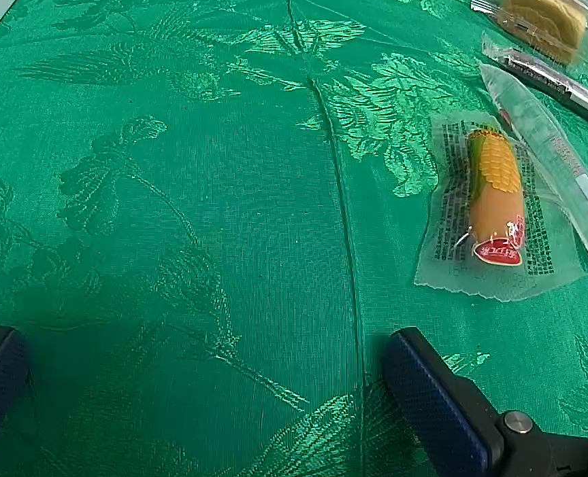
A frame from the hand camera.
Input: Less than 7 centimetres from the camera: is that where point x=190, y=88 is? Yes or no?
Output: no
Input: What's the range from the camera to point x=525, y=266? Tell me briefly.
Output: Close to 14.6 centimetres.
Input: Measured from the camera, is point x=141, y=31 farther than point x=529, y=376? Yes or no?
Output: yes
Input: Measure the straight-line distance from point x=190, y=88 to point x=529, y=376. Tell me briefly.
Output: roughly 17.5 centimetres
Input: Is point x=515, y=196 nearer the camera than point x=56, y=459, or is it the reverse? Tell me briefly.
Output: It's point x=56, y=459.
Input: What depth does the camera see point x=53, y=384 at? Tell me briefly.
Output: About 9.7 centimetres from the camera.
